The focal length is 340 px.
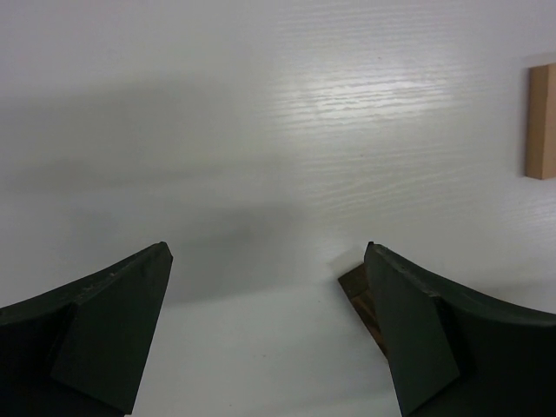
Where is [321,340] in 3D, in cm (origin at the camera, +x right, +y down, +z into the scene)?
(3.1, 10.1, 26.1)

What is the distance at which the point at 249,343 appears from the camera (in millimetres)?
256

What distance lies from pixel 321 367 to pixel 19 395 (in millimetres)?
236

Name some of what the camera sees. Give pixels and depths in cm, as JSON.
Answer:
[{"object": "dark brown block", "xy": [354, 291], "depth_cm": 22.7}, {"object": "tan block", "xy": [542, 122], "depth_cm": 22.3}]

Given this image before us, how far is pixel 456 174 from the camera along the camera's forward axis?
0.237 meters

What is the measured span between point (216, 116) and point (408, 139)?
0.415ft

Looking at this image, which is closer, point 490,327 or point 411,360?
point 490,327

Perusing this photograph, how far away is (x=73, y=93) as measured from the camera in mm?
197

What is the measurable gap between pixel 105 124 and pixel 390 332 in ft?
0.631

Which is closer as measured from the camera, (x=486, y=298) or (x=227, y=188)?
(x=486, y=298)

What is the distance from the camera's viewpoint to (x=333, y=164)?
0.226 m

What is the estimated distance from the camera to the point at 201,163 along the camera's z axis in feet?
0.710

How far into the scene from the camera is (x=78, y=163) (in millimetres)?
208

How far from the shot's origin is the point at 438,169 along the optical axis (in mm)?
235

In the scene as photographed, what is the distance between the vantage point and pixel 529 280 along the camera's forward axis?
0.268m

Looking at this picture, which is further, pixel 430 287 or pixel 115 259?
pixel 115 259

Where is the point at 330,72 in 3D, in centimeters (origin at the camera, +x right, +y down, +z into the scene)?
(3.0, -8.4, 21.0)

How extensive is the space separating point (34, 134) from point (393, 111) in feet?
0.730
